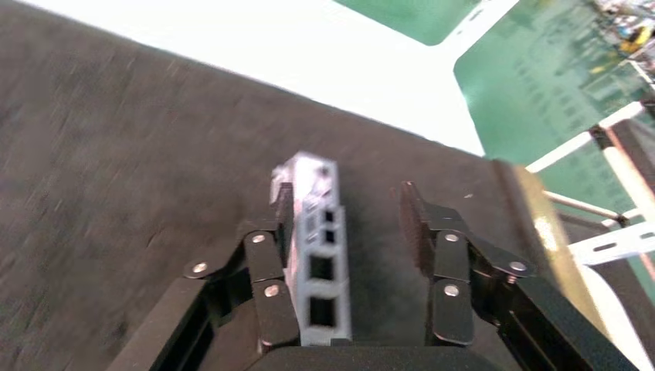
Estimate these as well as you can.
Which is more close to camera, pixel column 182, row 18 or pixel column 351, row 147? Pixel column 351, row 147.
Checking: how far is pixel column 97, row 195 from pixel column 182, row 18? No need to be exact. 0.33m.
What is the depth value of pixel column 97, row 195? No need to be exact. 0.16m.
i need the depth for pixel column 493, row 99
No need to be exact. 2.20m.
I need to know which of pixel column 76, row 111 and pixel column 406, row 181 is farther from the camera. Pixel column 406, row 181.
What's the camera depth reading for pixel column 72, row 316? No need to be exact. 0.14m.
Please compute the straight-line distance between pixel column 351, row 147 and pixel column 72, row 316. No need to be exact. 0.19m.
